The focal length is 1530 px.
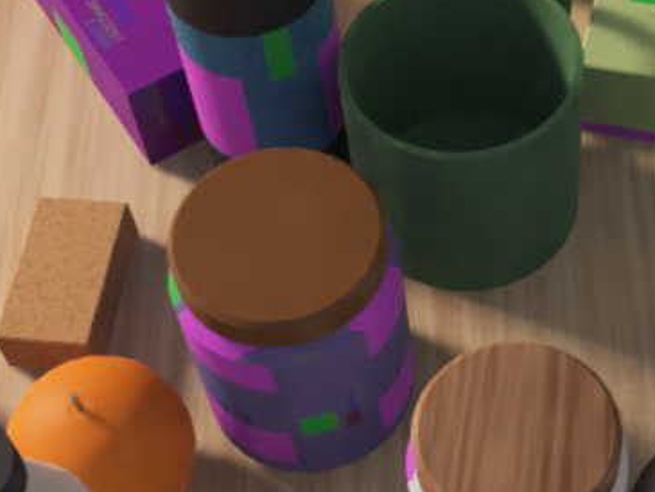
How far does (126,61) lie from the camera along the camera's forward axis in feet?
2.065

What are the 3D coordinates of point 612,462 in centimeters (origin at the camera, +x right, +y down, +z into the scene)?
(7.7, 5.8, 40.8)

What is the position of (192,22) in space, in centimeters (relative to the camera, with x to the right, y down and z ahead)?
(-4.7, -7.8, 54.0)

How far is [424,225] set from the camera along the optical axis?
573mm

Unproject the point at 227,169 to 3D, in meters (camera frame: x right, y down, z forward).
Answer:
(-0.034, -0.026, 0.519)

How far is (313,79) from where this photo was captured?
569 millimetres

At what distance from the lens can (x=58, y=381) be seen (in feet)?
1.759

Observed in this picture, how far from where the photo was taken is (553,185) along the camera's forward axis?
56.9 cm

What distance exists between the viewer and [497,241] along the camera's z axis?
57.8 cm

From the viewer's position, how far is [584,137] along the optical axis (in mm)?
642

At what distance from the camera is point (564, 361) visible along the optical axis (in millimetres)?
426

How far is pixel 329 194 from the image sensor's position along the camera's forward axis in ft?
1.670
